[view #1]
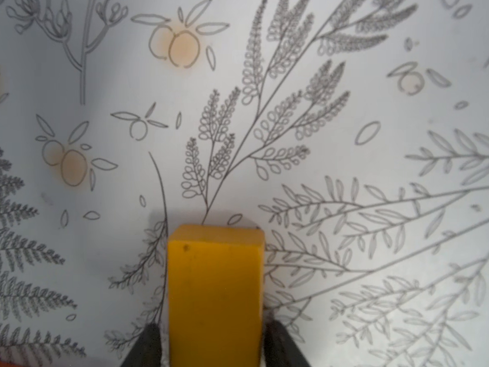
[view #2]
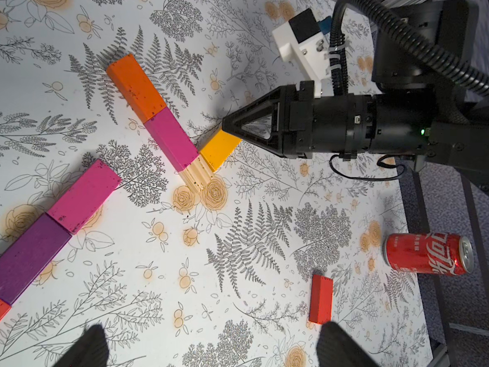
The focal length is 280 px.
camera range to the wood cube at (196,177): 11.8 inches
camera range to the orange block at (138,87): 10.6 inches
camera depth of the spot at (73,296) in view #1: 4.2 inches
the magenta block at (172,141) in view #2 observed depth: 11.3 inches
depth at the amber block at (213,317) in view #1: 3.4 inches
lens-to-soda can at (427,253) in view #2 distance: 20.0 inches
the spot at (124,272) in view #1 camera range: 4.0 inches
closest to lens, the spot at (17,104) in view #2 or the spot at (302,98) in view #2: the spot at (17,104) in view #2
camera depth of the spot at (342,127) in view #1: 3.5 inches
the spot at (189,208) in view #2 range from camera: 12.1 inches
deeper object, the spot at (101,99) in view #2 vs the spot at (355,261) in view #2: the spot at (355,261) in view #2
